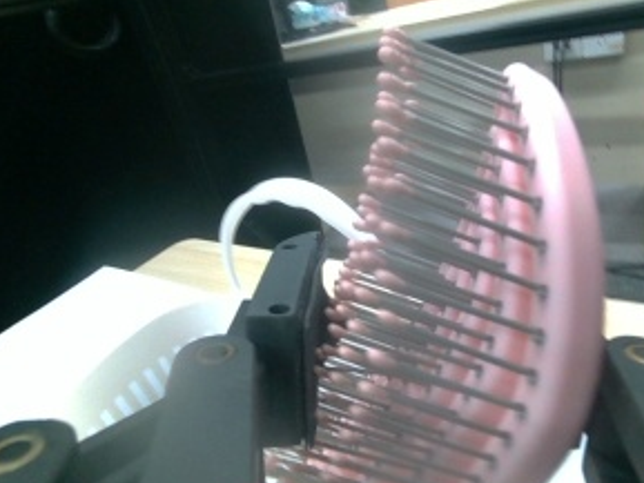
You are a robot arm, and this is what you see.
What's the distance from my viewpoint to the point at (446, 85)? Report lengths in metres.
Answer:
0.076 m.
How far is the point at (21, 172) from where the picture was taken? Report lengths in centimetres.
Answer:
124.1 cm.
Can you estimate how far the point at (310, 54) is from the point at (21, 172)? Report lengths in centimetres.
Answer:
76.8 cm.
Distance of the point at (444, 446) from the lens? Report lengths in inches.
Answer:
2.8 in.
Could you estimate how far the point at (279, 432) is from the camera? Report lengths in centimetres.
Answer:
8.0 cm.
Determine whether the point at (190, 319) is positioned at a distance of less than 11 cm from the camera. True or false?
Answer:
False.
